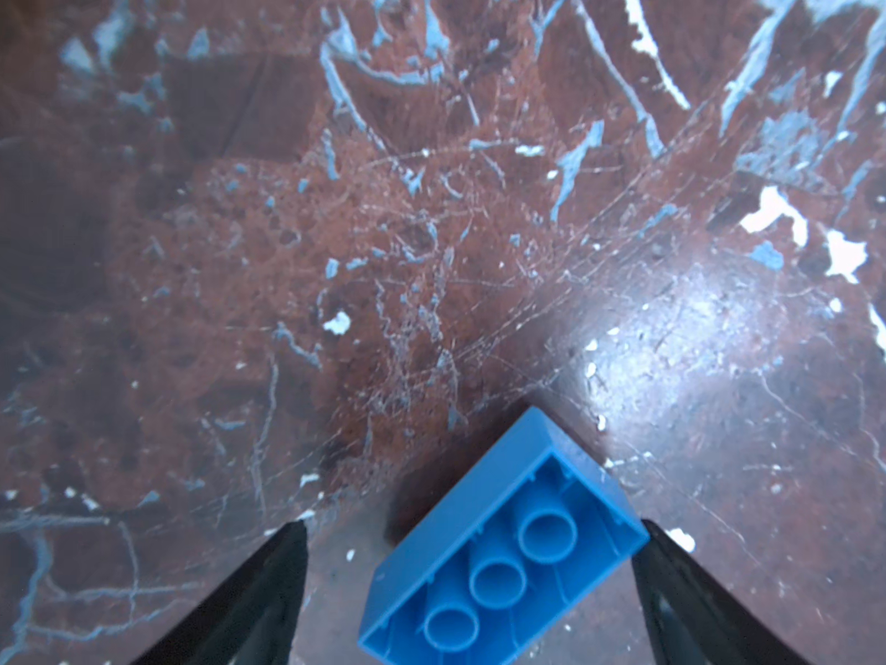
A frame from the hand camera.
Question: What's the depth of the blue brick at (500, 553) in this frame? I need it in millimeters. Number only.
Answer: 84

Question: teleop check: sideways distance from claw to the blue brick at (500, 553)? I need it in millimeters.
Answer: 8 to the right

